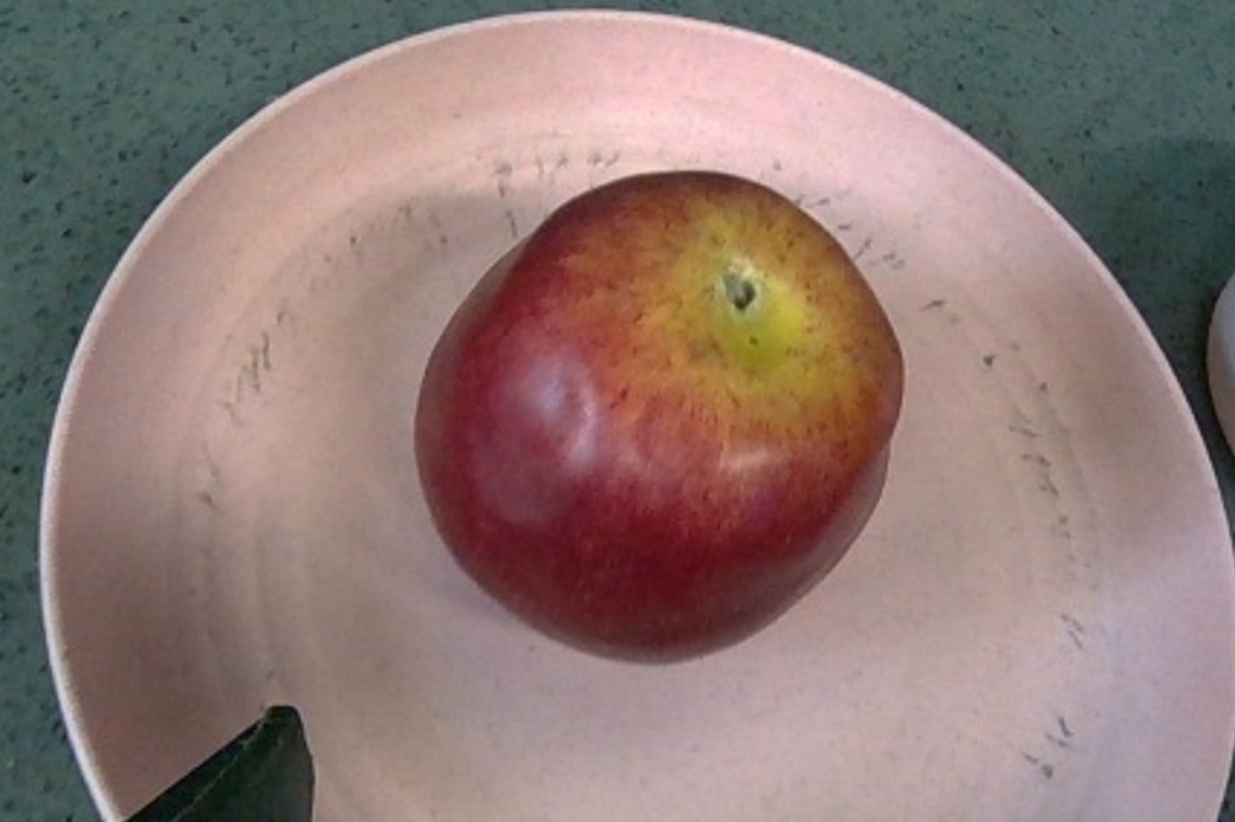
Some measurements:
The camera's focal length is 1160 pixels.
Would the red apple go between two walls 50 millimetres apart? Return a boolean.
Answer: False
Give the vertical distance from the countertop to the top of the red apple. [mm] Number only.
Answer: 71
